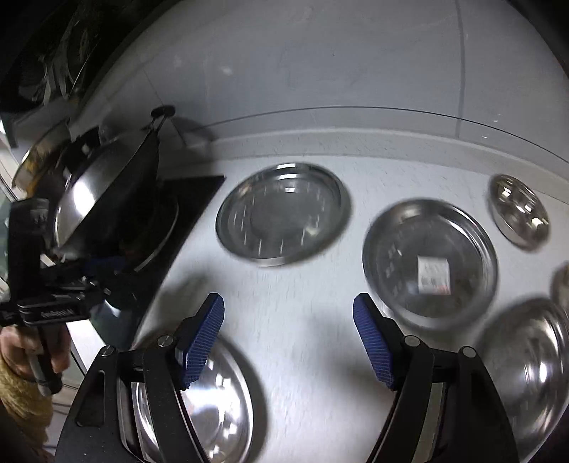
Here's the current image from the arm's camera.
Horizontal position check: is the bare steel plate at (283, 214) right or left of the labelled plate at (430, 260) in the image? Left.
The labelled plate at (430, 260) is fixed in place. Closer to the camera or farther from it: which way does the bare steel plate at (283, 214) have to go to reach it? Closer.
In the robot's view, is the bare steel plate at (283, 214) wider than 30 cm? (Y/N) N.
